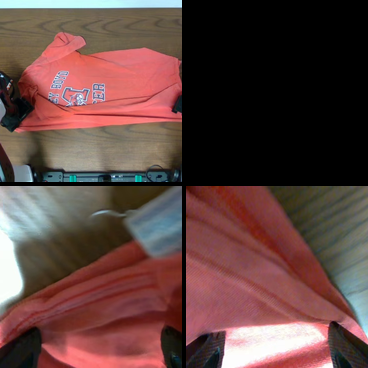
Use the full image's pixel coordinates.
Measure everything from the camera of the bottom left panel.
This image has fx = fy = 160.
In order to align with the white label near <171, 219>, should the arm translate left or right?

right

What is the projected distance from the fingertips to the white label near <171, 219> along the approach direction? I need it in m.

0.012

